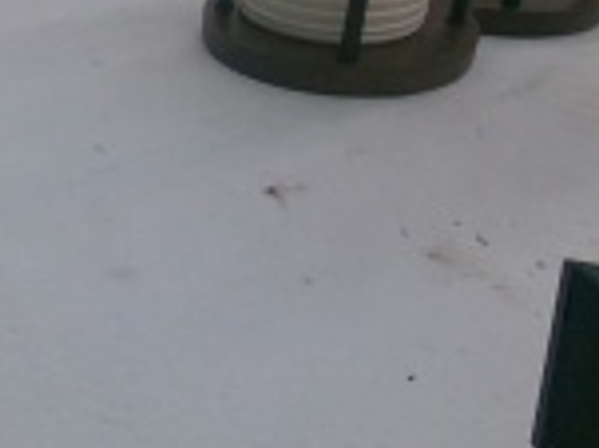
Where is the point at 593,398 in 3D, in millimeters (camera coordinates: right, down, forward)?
(32, 20, 103)

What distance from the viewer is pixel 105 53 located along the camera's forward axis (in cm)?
33.5

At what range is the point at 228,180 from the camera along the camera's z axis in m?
0.260

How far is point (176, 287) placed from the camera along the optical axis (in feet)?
0.697

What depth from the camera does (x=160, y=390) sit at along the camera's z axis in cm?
18.1

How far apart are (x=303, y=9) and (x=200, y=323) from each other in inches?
6.32

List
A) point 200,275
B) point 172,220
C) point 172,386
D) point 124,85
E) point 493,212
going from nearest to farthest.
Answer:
point 172,386 < point 200,275 < point 172,220 < point 493,212 < point 124,85

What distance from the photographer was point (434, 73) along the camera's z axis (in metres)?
0.331

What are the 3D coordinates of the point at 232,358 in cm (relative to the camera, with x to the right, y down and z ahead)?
(-1.6, 3.0, 19.2)

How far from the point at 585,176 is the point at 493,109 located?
0.049 m

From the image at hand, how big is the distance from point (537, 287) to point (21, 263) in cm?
13.1

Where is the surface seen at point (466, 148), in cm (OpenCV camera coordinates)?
(5.1, -2.4, 29.6)

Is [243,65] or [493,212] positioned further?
[243,65]

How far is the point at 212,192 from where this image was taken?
0.253 metres

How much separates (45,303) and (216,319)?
0.135 ft

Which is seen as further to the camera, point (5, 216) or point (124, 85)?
point (124, 85)

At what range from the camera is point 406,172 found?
0.278 m

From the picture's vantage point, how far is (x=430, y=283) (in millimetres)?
228

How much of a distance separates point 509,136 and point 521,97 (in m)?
0.035

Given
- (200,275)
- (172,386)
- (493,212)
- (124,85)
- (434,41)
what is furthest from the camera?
(434,41)

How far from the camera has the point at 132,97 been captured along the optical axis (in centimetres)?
30.4

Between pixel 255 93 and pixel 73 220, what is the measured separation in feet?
0.347

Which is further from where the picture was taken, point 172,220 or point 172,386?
point 172,220
